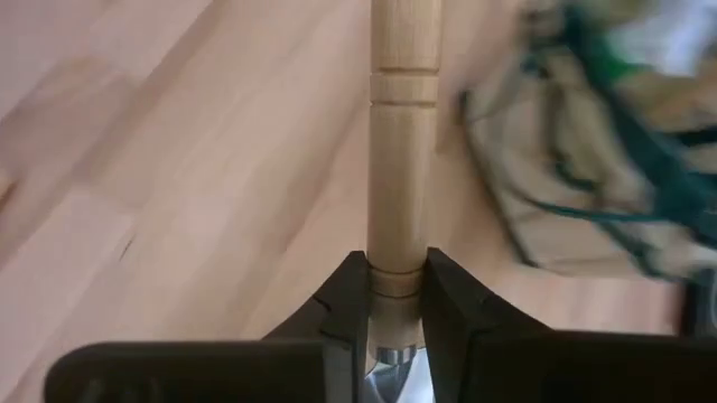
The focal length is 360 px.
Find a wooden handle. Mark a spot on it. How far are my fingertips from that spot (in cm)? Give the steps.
Where the fingertips would meet: pixel (390, 265), depth ≈ 10.9 cm
Wooden handle: pixel (404, 18), depth ≈ 8.1 cm
Forward = object depth - fingertip depth = 8.1 - 10.9 = -2.8 cm
Right of the fingertips ≈ 0.1 cm
Down from the fingertips ≈ -6.0 cm
Straight-line distance = √(forward² + right² + down²) = √((-2.8)² + 0.1² + (-6.0)²) = 6.6 cm
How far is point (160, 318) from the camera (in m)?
0.220
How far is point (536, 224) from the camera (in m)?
0.275
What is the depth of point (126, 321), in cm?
21.3
